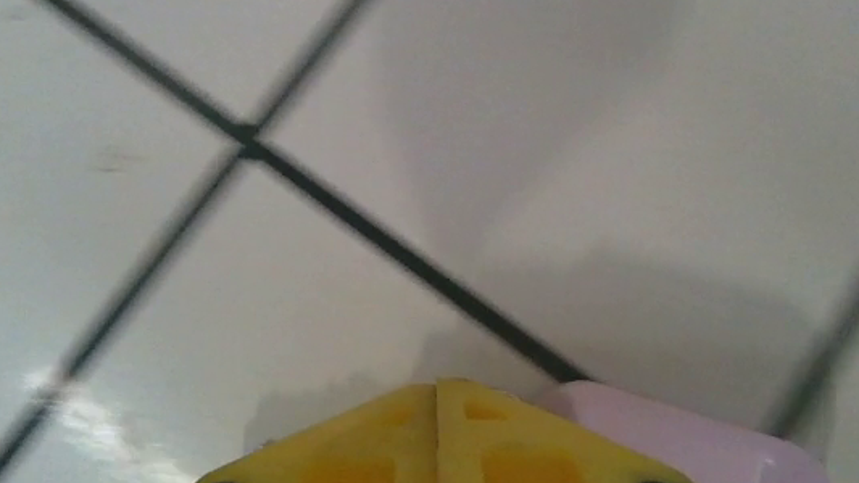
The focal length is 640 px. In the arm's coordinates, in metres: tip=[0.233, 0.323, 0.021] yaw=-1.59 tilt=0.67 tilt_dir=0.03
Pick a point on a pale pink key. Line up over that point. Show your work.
Pale pink key: at (714, 480)
Where the gripper would land: (439, 407)
Gap right in the image: about 0.041 m
Gap up in the image: about -0.010 m
Image right, in the arm's axes = (cos(yaw), sin(yaw)) = (cos(-1.59), sin(-1.59)) = (-0.019, -1.000)
Image up, in the arm's axes = (-sin(yaw), cos(yaw)) = (1.000, -0.019)
Move = gap right * image right + gap up * image up = 0.041 * (-0.019, -1.000) + (-0.010) * (1.000, -0.019) = (-0.011, -0.041) m
Target = tip + move = (0.233, 0.323) + (-0.011, -0.041) = (0.222, 0.282) m
Length of the move = sqrt((-0.011)^2 + (-0.041)^2) = 0.042 m
Lined up already (within 0.02 m)? 0.042 >= 0.02, so no
